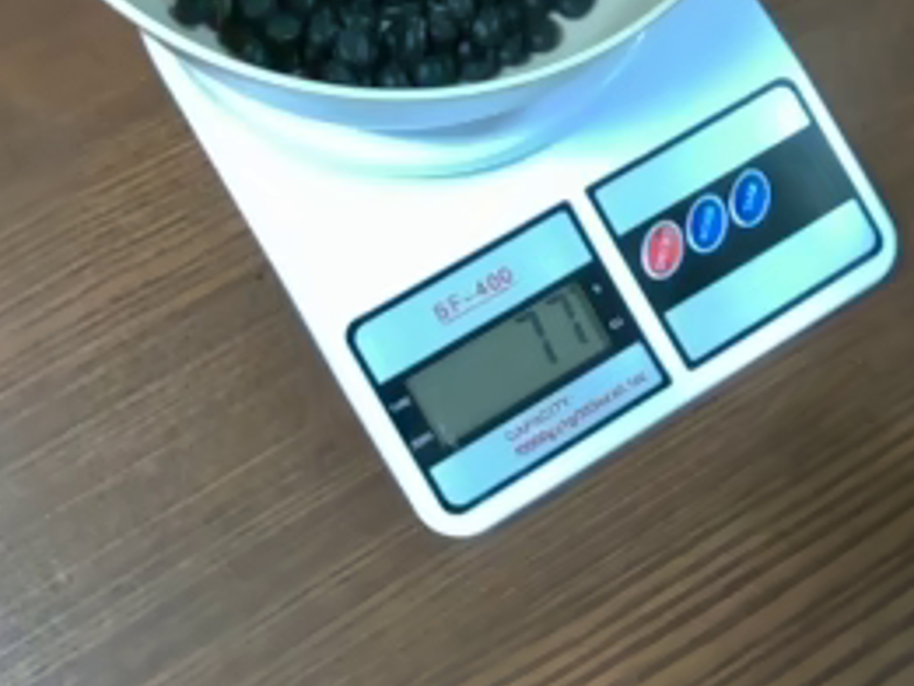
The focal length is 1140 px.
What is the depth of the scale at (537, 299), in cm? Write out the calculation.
True span ≈ 14.9 cm
Opposite edges: (296, 297), (767, 20)
Span in pixels = √((767 − 296)² + (297 − 20)²) = 546 px
Distance = focal length × true span / span in pixels = 1140 × 14.9 / 546 = 31.1 cm
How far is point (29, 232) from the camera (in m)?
0.302
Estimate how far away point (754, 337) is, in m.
0.305
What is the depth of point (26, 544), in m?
0.286
